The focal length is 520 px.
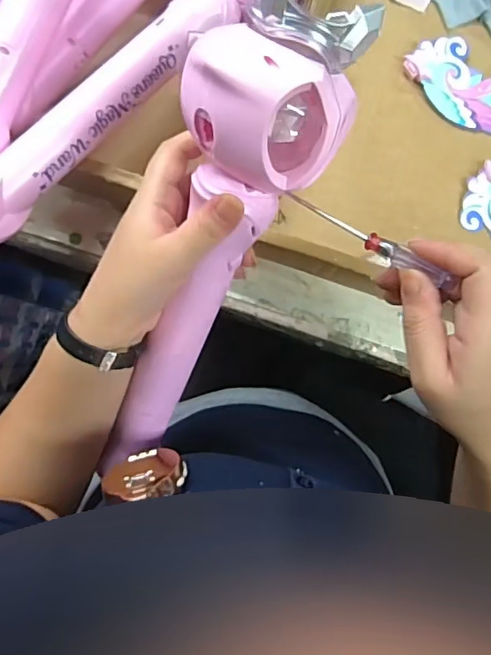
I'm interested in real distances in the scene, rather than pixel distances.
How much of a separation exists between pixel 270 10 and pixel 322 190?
0.780 ft

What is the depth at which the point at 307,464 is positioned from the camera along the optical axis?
390 mm

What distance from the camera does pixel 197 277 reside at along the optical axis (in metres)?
0.325

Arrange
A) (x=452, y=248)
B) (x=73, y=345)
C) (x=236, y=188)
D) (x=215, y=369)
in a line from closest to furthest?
(x=452, y=248)
(x=236, y=188)
(x=73, y=345)
(x=215, y=369)

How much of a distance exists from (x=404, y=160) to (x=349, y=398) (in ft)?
0.808

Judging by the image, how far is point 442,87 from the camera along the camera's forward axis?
46.7 cm

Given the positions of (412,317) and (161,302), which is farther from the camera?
(161,302)

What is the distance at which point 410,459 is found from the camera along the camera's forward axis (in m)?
0.512

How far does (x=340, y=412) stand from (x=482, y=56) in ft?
1.254

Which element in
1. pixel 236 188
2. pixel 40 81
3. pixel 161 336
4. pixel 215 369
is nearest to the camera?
pixel 236 188

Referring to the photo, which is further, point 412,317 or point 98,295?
point 98,295

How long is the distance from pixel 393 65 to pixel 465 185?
13.5 cm

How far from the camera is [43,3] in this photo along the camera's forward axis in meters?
0.370

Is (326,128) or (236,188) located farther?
(236,188)

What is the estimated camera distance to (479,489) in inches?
12.17

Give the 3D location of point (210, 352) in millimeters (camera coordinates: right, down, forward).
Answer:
(-36, 27, 581)

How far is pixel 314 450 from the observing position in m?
0.431

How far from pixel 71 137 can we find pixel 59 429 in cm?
20.0

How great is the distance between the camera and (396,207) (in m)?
0.460

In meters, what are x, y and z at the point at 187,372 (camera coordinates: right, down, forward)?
(-0.040, 0.032, 0.385)

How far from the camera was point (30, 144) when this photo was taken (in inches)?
14.74

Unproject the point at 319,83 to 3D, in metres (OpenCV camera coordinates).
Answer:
(0.037, -0.119, 0.248)
